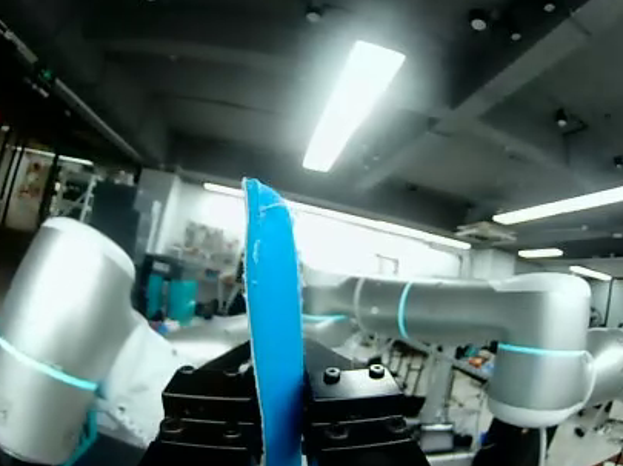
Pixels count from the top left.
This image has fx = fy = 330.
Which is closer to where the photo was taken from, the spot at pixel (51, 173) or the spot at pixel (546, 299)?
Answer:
the spot at pixel (546, 299)
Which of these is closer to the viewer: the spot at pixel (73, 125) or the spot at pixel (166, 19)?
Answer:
That would be the spot at pixel (166, 19).
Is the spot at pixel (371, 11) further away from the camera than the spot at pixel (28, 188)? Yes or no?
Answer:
no
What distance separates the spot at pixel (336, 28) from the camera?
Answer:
That's 189 centimetres.
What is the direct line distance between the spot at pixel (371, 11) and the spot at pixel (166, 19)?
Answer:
The distance is about 154 centimetres.
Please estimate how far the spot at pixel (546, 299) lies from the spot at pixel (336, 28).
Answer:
The distance is about 216 centimetres.
